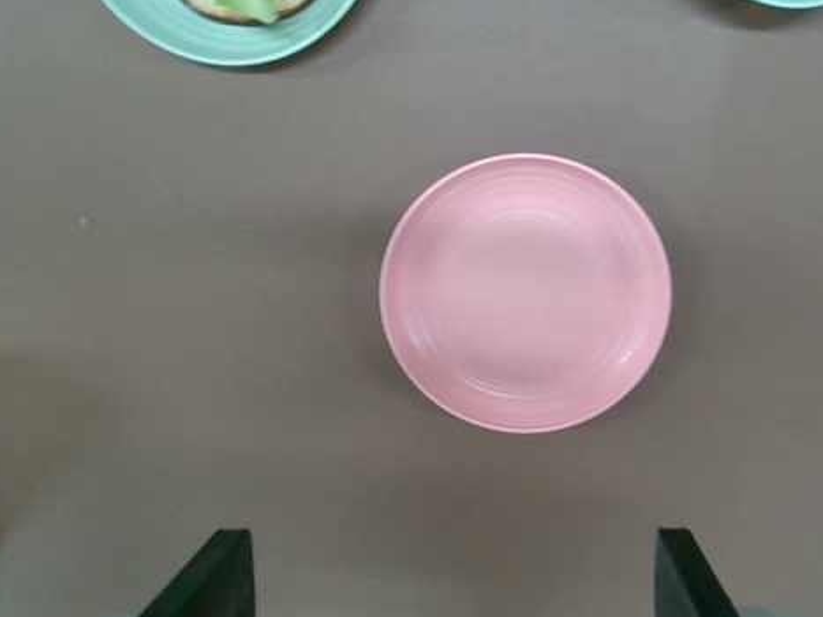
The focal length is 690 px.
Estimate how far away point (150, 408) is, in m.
0.523
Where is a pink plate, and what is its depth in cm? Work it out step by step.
Pixel: (526, 270)
Opposite edges: (381, 292), (670, 292)
Span in pixels = 670 - 381 = 289 px
Real span ≈ 19.7 cm
Distance from the camera = focal length · real span / span in pixels = 690 · 19.7 / 289 = 47.0 cm
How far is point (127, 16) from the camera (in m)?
0.425
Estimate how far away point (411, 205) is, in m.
0.479
